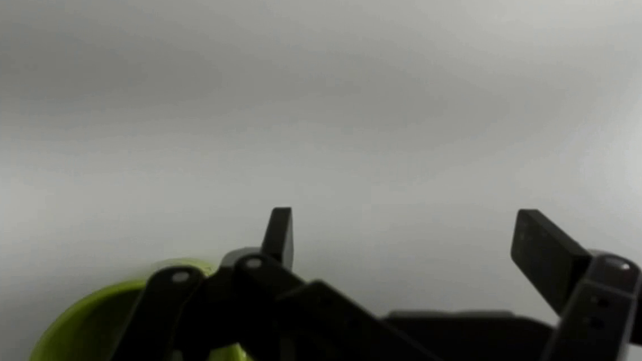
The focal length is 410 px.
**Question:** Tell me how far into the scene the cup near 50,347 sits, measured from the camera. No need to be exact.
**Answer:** 17 cm.

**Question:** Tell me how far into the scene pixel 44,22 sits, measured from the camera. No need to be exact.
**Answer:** 27 cm.

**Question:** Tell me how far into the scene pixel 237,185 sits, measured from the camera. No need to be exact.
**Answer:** 28 cm.

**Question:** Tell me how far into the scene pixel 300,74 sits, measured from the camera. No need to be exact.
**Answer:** 29 cm.

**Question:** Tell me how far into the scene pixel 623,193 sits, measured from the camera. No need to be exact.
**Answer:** 33 cm.

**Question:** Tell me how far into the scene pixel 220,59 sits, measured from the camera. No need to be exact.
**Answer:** 28 cm.

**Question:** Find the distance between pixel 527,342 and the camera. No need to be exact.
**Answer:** 9 cm.

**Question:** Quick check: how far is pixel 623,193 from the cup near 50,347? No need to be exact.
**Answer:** 39 cm.

